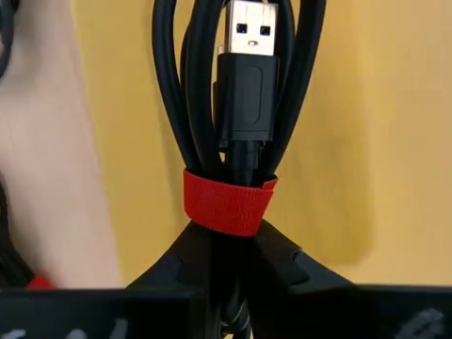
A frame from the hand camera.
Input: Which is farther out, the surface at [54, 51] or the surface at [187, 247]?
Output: surface at [54, 51]
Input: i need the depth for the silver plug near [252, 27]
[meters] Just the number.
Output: 0.079
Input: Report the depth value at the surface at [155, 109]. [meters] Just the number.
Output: 0.167
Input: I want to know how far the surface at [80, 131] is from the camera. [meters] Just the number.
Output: 0.170
